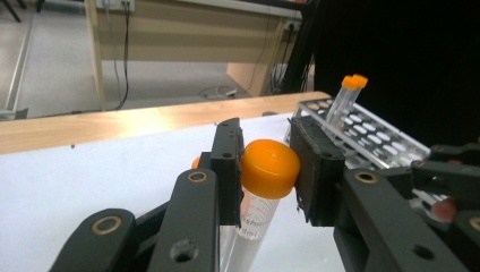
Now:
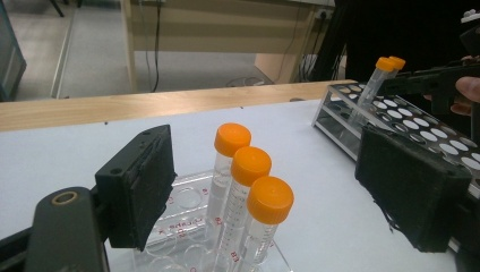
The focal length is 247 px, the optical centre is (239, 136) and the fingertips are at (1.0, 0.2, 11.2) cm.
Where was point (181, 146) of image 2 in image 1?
[155, 169]
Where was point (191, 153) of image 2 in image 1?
[166, 176]
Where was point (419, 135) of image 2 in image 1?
[382, 149]
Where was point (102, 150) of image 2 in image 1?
[69, 177]
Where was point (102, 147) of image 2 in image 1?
[69, 174]
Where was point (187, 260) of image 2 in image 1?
out of view
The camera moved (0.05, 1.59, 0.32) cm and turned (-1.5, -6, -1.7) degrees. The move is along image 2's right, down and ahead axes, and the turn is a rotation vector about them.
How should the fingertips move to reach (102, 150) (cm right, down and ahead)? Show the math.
In image 1: (69, 177)
Lens distortion: small
Corrected for the turn = (69, 177) rotated by (1.5, 6, 1.7) degrees = (104, 164)
Disparity in y = 164 − 150 = 14 px
Pixels from centre = 164 − 136 = 28 px
Depth = (focal length × move down − pixels from centre × move ahead) / disparity = (247 × 1.59 − 28 × 0.32) / 14 = (392.73 − 8.96) / 14 = 383.77 / 14 = 27.4 cm
Right of the camera ≈ -15.4 cm
Down from the camera ≈ 1.6 cm
From the fingertips = (right, down, depth) − fingertips = (-15.4, 1.6, 27.4) − (1.0, 0.2, 11.2) = (-16.4, 1.4, 16.2) cm
Between the fingers? no
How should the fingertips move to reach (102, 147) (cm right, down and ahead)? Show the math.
In image 1: (69, 174)
Lens distortion: small
Corrected for the turn = (69, 174) rotated by (1.5, 6, 1.7) degrees = (104, 161)
Disparity in y = 161 − 147 = 14 px
Pixels from centre = 161 − 136 = 25 px
Depth = (focal length × move down − pixels from centre × move ahead) / disparity = (247 × 1.59 − 25 × 0.32) / 14 = (392.73 − 8) / 14 = 384.73 / 14 = 27.5 cm
Right of the camera ≈ -15.4 cm
Down from the camera ≈ 1.3 cm
From the fingertips = (right, down, depth) − fingertips = (-15.4, 1.3, 27.5) − (1.0, 0.2, 11.2) = (-16.4, 1.1, 16.3) cm
Between the fingers? no
